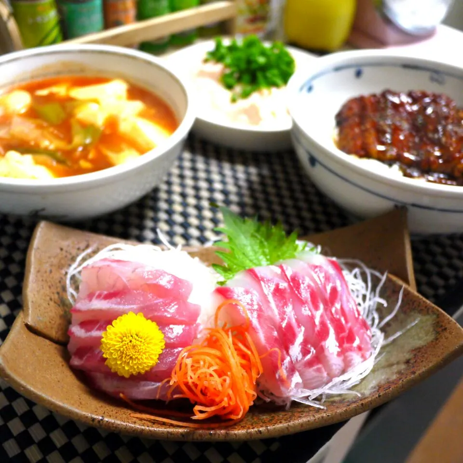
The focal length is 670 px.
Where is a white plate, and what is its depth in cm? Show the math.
Location: (231, 128)
Endpoints: (170, 54), (287, 148)
Span in pixels = sqrt((287 - 170)^2 + (148 - 54)^2) = 150 px
Physical span ≈ 11.2 cm
Depth = focal length * physical span / span in pixels = 670 * 11.2 / 150 = 50.0 cm
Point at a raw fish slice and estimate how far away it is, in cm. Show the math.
Location: (98, 327)
Endpoints: (69, 334), (197, 333)
Span in pixels = sqrt((197 - 69)^2 + (334 - 333)^2) = 128 px
Physical span ≈ 6.3 cm
Depth = focal length * physical span / span in pixels = 670 * 6.3 / 128 = 33.0 cm
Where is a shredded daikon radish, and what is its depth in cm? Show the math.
Location: (206, 285)
Endpoints: (83, 251), (394, 338)
Span in pixels = sqrt((394 - 83)^2 + (338 - 251)^2) = 323 px
Physical span ≈ 17.6 cm
Depth = focal length * physical span / span in pixels = 670 * 17.6 / 323 = 36.5 cm
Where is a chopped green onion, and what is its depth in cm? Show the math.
Location: (251, 65)
Endpoints: (204, 60), (294, 68)
Span in pixels = sqrt((294 - 204)^2 + (68 - 60)^2) = 90 px
Physical span ≈ 7.4 cm
Depth = focal length * physical span / span in pixels = 670 * 7.4 / 90 = 55.1 cm
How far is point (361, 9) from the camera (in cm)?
70.0
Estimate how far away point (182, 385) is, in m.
0.31
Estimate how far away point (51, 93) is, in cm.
45.5
